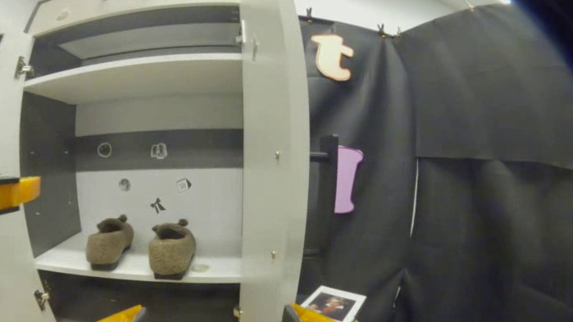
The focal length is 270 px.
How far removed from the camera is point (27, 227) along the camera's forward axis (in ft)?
1.053

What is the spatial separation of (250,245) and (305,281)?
785 mm

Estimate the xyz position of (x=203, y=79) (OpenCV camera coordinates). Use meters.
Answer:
(-0.172, -0.217, 0.550)

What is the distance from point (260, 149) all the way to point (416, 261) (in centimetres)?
106.0

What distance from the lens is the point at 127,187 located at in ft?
2.065

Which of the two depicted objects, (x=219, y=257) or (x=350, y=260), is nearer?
(x=219, y=257)

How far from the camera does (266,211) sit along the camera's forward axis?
275mm

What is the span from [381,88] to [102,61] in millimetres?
1092

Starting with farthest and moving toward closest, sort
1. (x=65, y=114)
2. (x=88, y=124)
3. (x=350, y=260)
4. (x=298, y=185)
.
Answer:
1. (x=350, y=260)
2. (x=88, y=124)
3. (x=65, y=114)
4. (x=298, y=185)

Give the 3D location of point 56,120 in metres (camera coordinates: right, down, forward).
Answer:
(-0.558, -0.157, 0.469)

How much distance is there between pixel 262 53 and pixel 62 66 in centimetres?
58.3

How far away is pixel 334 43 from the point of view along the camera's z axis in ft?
3.626

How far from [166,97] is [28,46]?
0.426m

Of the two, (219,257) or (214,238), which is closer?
(219,257)

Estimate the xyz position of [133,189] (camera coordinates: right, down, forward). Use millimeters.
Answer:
(-422, 80, 634)

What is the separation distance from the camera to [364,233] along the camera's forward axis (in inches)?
41.52

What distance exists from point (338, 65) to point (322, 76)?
4.53 inches

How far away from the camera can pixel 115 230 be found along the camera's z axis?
1.530ft

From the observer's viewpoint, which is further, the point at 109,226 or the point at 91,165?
the point at 91,165

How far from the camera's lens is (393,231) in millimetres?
1071

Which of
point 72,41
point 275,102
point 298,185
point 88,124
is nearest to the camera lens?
point 298,185

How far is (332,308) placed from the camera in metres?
0.640

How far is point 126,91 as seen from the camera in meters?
0.554
